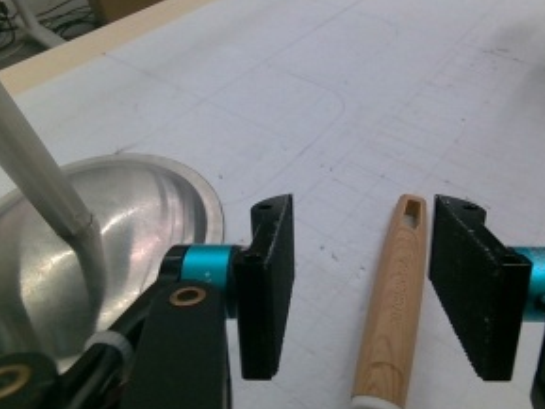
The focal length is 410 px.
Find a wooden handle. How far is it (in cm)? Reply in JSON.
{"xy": [395, 306], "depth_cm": 18.3}
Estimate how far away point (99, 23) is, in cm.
173.2
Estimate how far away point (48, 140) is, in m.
0.287
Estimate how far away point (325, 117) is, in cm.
30.4
